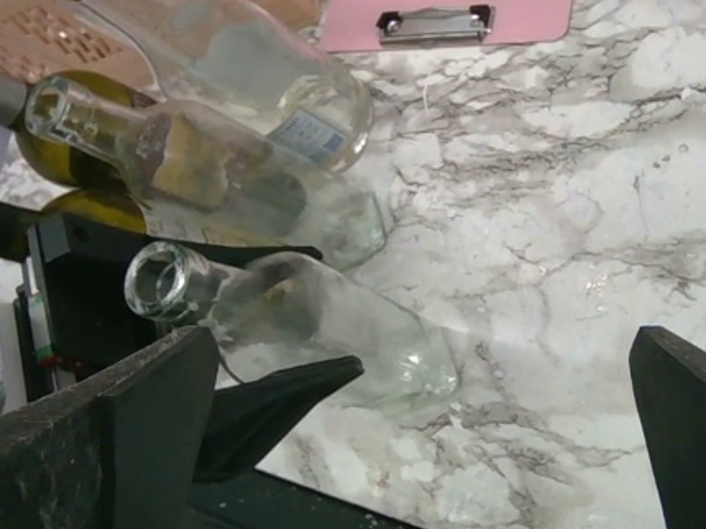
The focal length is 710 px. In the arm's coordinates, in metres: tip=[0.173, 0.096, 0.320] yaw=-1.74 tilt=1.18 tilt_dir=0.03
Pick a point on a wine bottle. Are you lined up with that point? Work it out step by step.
Wine bottle: at (230, 63)
Where the gripper would land if lowered straight down: (683, 405)
Error right in the picture ~ -0.236 m
Error up in the picture ~ 0.215 m
Picture right, in the arm's axes = (cos(yaw), sin(yaw)) = (cos(-1.74), sin(-1.74)) = (-0.168, -0.986)
Picture up, in the arm's axes = (-sin(yaw), cos(yaw)) = (0.986, -0.168)
Move = error right * picture right + error up * picture up = -0.236 * (-0.168, -0.986) + 0.215 * (0.986, -0.168) = (0.252, 0.197) m
New position = tip + move = (0.173, 0.096) + (0.252, 0.197) = (0.425, 0.293) m
Length of the move = sqrt(0.252**2 + 0.197**2) = 0.320 m
Lined up (within 0.02 m)? 0.320 >= 0.02, so no
